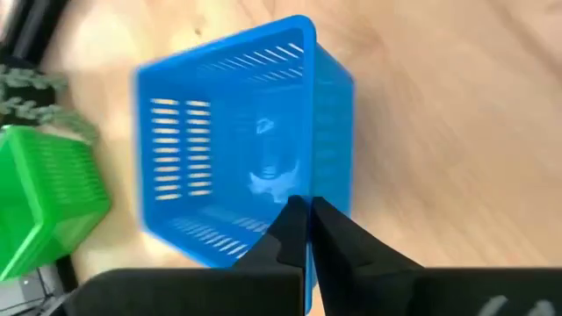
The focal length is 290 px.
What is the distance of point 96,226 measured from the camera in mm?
330

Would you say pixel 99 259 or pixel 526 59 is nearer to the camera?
pixel 526 59

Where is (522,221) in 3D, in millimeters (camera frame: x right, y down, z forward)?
(112, 28, 131)

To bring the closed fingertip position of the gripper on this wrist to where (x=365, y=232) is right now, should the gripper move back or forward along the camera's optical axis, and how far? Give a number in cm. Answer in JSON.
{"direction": "back", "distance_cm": 3.6}

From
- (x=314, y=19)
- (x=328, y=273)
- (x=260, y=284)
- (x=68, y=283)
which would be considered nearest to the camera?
(x=260, y=284)

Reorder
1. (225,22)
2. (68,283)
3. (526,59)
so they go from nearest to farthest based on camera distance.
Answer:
(526,59) < (225,22) < (68,283)

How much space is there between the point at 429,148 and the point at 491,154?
0.03 meters

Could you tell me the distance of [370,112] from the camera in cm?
16.6

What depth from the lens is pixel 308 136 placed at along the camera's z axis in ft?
0.34

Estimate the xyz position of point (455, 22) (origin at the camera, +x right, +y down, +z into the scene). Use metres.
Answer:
(0.087, -0.070, 0.142)

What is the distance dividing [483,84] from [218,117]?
0.539 ft

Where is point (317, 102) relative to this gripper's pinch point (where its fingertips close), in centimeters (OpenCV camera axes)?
(0.3, -4.2, 0.1)

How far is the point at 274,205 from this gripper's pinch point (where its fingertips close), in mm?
84

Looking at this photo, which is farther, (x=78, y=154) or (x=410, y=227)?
(x=78, y=154)

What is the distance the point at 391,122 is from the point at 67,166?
1.038 feet

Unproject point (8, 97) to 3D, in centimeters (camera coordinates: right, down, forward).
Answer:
(-30.8, -7.1, 31.6)

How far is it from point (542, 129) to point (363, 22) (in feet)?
0.34

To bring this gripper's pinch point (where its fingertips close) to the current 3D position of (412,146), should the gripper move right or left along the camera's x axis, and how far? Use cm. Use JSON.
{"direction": "right", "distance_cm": 6.0}

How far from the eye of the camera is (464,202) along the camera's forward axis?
143 mm

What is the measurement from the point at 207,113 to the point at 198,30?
76 millimetres

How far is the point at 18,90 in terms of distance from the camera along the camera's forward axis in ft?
1.05

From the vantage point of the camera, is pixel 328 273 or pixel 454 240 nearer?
pixel 328 273

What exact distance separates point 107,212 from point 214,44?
0.27 meters

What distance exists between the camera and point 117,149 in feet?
0.99

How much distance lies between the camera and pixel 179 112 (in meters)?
0.20

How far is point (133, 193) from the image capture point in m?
0.29

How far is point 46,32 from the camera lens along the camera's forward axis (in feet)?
1.19
